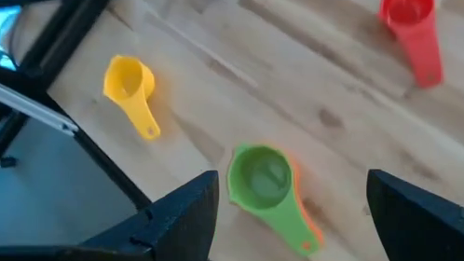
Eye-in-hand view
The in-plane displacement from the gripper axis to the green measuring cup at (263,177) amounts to 17 millimeters left and 141 millimeters down.
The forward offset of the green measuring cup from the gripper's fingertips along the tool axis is 254 millimeters.
